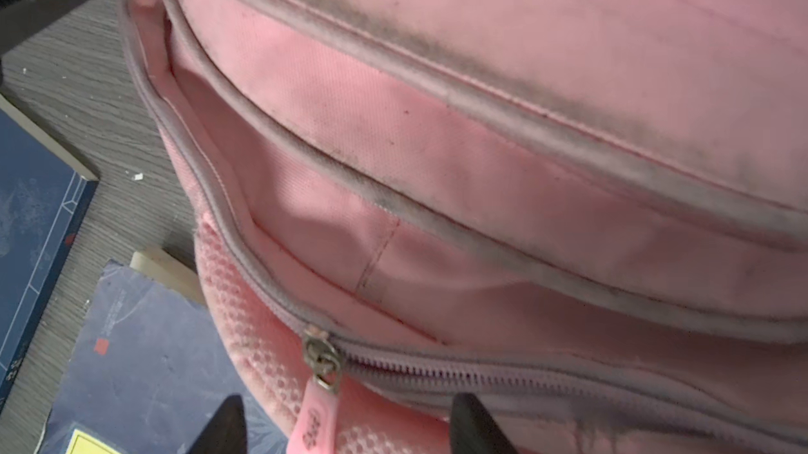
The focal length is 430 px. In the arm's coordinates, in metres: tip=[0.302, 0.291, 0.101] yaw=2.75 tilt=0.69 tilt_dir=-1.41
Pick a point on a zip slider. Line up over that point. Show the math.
Zip slider: pixel (312, 440)
Where the gripper would land: (389, 374)
Offset right in the image ≈ -0.017 m
Offset up in the image ≈ -0.014 m
Image right, in the arm's axes = (cos(yaw), sin(yaw)) = (cos(2.75), sin(2.75)) = (-0.924, 0.382)
Image up, in the arm's axes = (-sin(yaw), cos(yaw)) = (-0.382, -0.924)
Move = offset right × image right + offset up × image up = -0.017 × (-0.924, 0.382) + (-0.014) × (-0.382, -0.924) = (0.021, 0.006) m
Goal = tip + move = (0.302, 0.291) + (0.021, 0.006) = (0.323, 0.297) m
Length of the move = √(0.021² + 0.006²) = 0.022 m
Lined up already (within 0.02 m)? 0.022 ≥ 0.02, so no
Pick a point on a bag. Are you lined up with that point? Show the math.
Bag: pixel (561, 50)
Where the gripper would land: (389, 374)
Offset right in the image ≈ 0.046 m
Offset up in the image ≈ 0.073 m
Image right, in the arm's axes = (cos(yaw), sin(yaw)) = (cos(2.75), sin(2.75)) = (-0.924, 0.382)
Image up, in the arm's axes = (-sin(yaw), cos(yaw)) = (-0.382, -0.924)
Move = offset right × image right + offset up × image up = 0.046 × (-0.924, 0.382) + 0.073 × (-0.382, -0.924) = (-0.070, -0.050) m
Goal = tip + move = (0.302, 0.291) + (-0.070, -0.050) = (0.232, 0.241) m
Length of the move = √((-0.070)² + (-0.050)²) = 0.086 m
Lined up (within 0.02 m)? 0.086 ≥ 0.02, so no
